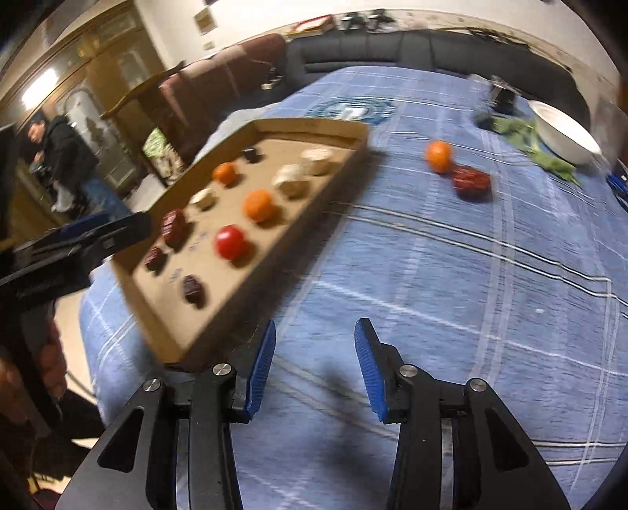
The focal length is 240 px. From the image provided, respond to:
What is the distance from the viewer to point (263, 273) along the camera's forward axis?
17.9 cm

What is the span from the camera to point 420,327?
0.147 metres

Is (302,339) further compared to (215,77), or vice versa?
(215,77)

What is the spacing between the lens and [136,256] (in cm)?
25.0

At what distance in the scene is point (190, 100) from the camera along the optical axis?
81.6 centimetres

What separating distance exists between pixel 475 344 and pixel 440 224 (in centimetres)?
10.4

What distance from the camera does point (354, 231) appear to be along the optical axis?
0.203 metres

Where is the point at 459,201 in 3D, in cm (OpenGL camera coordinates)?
(14.0, 5.8, -19.4)

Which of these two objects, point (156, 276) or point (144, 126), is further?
point (144, 126)

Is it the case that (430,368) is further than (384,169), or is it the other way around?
(384,169)

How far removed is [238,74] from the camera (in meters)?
1.121

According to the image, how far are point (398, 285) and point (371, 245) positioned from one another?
0.042 m

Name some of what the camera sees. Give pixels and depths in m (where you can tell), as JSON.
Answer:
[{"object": "shallow cardboard tray", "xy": [275, 255], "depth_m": 0.180}, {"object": "white bowl", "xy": [563, 135]}, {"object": "tomato", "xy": [230, 241], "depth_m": 0.193}, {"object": "person", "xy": [65, 157]}, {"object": "red date", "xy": [471, 181], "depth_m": 0.176}]

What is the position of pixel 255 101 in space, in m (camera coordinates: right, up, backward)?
(-0.337, 0.959, -1.185)

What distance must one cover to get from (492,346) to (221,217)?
0.278m

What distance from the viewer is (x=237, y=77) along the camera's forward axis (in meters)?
1.125

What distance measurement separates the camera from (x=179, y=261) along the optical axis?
229 millimetres
